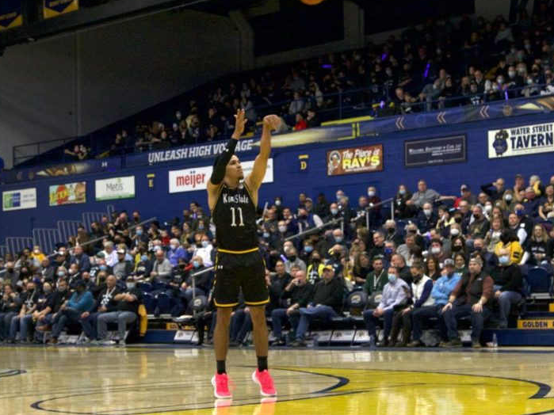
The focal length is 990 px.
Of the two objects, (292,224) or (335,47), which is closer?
(292,224)

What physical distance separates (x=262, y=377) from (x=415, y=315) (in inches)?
338

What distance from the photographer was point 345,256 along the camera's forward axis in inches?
779

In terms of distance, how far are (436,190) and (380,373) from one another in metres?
15.2

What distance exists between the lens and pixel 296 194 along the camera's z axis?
27.7 m

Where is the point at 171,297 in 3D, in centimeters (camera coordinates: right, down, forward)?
(-227, 194, 2141)

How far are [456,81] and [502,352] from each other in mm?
13871

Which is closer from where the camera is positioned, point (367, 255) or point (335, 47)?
point (367, 255)

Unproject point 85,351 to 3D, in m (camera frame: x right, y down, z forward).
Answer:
(-3.48, 2.62, 18.15)

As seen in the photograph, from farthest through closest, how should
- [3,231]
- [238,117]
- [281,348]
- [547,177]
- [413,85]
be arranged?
[3,231] > [413,85] > [547,177] > [281,348] > [238,117]

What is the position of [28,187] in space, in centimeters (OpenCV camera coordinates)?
(-862, -70, 3472)

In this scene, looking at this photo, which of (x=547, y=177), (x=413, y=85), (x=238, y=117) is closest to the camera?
(x=238, y=117)

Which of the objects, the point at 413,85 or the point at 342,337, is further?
the point at 413,85

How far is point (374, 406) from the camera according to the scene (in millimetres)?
6694

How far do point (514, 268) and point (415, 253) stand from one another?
1.89m

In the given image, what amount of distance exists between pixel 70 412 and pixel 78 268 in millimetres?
18586

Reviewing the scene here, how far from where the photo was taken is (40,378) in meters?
10.5

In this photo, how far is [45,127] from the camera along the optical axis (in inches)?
1470

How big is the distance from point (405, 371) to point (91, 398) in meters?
3.67

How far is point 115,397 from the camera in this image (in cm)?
791

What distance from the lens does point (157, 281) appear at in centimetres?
2271

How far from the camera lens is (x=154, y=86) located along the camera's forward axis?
3916 cm

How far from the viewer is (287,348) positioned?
16.8 m
